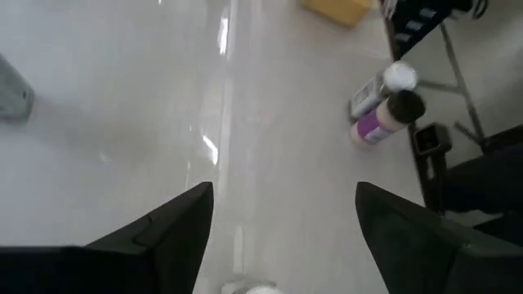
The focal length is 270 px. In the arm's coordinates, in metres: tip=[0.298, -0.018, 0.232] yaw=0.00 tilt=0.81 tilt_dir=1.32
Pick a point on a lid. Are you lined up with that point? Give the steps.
Lid: pixel (405, 105)
Where the gripper would land, going straight down: (223, 244)
Offset right in the image ≈ 0.218 m
Offset up in the image ≈ 0.169 m
Image right, in the arm's axes = (cos(yaw), sin(yaw)) = (cos(0.00), sin(0.00)) = (1.000, 0.000)
Image up, in the arm's axes = (-sin(yaw), cos(yaw)) = (0.000, 1.000)
Move = offset right × image right + offset up × image up = 0.218 × (1.000, 0.000) + 0.169 × (0.000, 1.000) = (0.218, 0.169) m
Goal = tip + move = (0.298, -0.018) + (0.218, 0.169) = (0.516, 0.151) m
Length of the move = √(0.218² + 0.169²) = 0.276 m
Lined up (within 0.02 m)? 0.276 ≥ 0.02, so no
